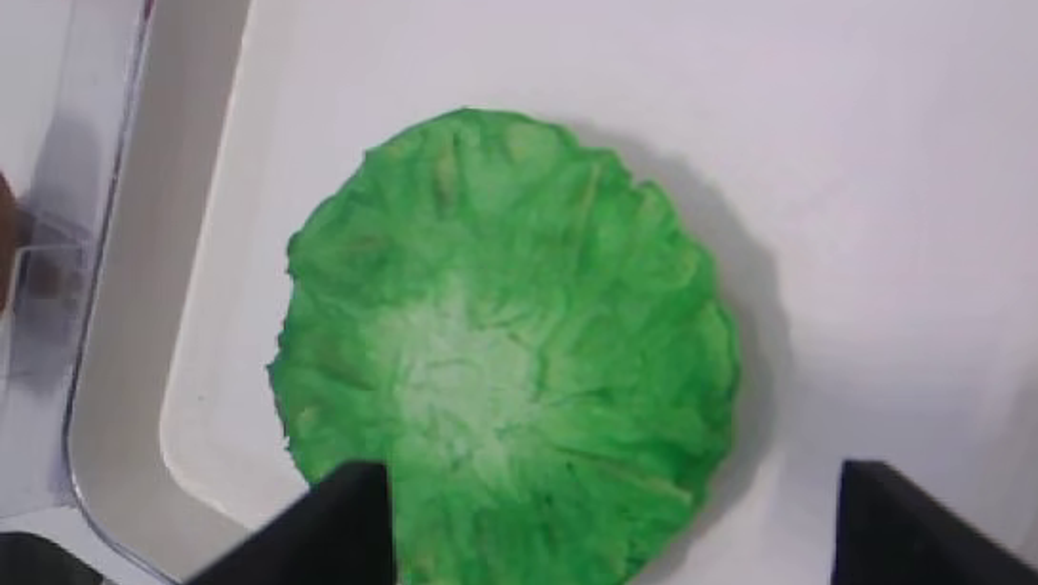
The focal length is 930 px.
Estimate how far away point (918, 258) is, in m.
0.198
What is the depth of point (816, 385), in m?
0.210
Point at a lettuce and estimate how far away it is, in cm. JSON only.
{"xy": [505, 363], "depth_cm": 20.3}
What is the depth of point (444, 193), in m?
0.207
